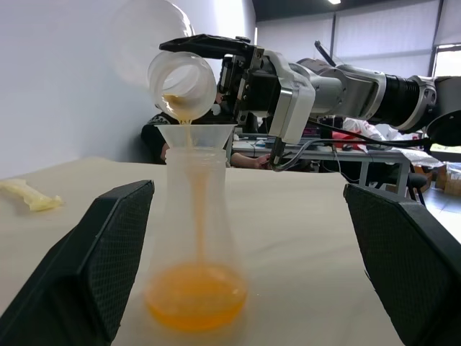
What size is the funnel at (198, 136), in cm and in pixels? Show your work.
True span ≈ 4.7 cm
Edges: (163, 136), (229, 136)
Span in pixels = 229 - 163 = 66 px
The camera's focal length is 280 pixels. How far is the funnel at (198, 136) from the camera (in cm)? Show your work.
Depth = focal length * true span / span in pixels = 280 * 4.7 / 66 = 19.9 cm
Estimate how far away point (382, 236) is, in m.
0.08
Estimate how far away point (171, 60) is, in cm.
21.6
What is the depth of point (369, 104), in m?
0.32
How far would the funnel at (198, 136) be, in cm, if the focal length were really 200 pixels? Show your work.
Depth = focal length * true span / span in pixels = 200 * 4.7 / 66 = 14.2 cm
